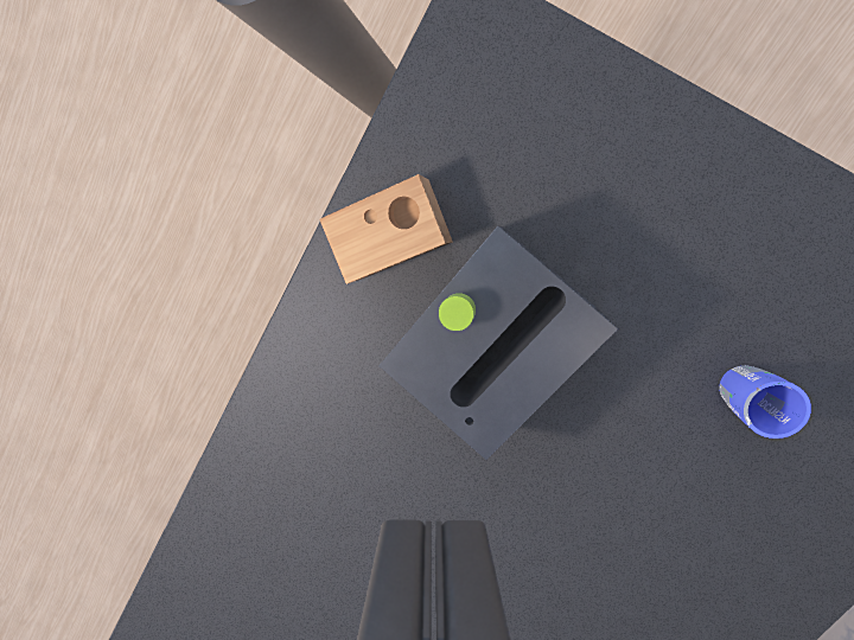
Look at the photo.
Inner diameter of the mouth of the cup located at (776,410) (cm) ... 3.9 cm
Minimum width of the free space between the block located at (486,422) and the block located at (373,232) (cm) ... 2.5 cm
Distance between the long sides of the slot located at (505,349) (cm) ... 2.1 cm
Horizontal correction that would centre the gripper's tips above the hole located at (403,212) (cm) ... 11.4 cm
